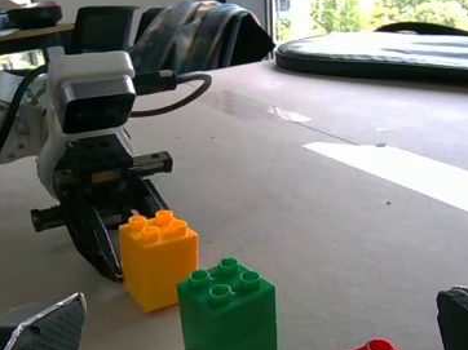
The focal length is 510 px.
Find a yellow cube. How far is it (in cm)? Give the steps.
Location: (158, 247)
Edges: (155, 218), (167, 305)
Size in the image = sqrt((167 - 155)^2 + (305 - 218)^2) = 88 px
Actual size ≈ 4.6 cm
Distance from the camera = focal length * actual size / size in the image = 510 * 4.6 / 88 = 26.7 cm
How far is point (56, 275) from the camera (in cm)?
31.3
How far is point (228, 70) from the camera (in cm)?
84.8
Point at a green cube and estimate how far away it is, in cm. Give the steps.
Location: (228, 301)
Edges: (183, 325), (274, 314)
Size in the image = sqrt((274 - 183)^2 + (325 - 314)^2) = 92 px
Actual size ≈ 4.1 cm
Distance from the camera = focal length * actual size / size in the image = 510 * 4.1 / 92 = 22.7 cm
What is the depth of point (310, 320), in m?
0.25
